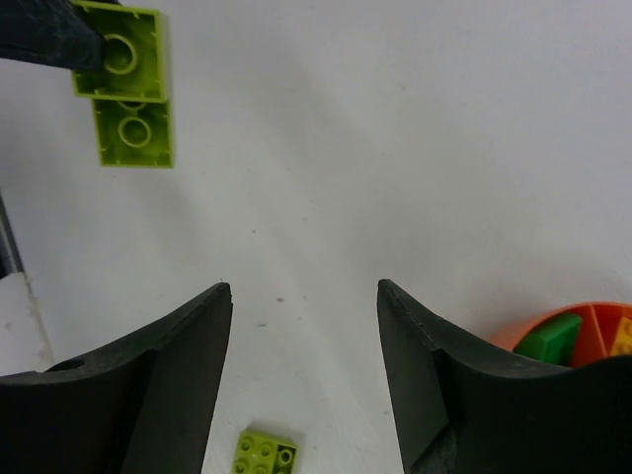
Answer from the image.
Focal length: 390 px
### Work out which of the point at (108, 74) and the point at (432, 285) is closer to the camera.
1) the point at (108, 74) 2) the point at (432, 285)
1

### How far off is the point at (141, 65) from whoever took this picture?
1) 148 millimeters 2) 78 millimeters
1

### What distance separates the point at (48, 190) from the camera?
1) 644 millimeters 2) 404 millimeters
2

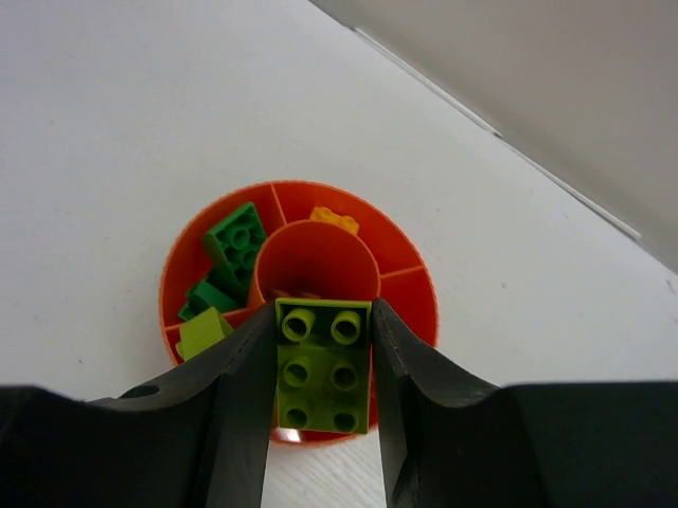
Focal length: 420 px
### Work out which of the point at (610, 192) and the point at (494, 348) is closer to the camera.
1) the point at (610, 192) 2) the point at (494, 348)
2

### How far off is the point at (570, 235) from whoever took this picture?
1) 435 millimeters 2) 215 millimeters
1

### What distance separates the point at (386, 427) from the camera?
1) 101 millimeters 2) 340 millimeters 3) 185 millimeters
1

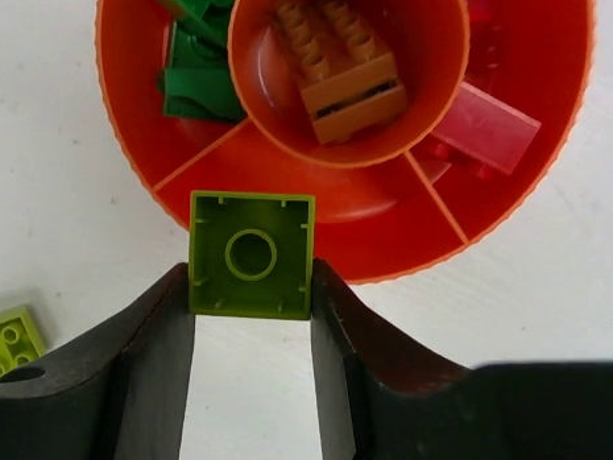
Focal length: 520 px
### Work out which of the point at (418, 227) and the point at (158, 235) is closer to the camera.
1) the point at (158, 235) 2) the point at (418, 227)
2

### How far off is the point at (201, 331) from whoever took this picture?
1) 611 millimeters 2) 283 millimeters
2

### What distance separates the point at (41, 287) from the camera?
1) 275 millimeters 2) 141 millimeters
1

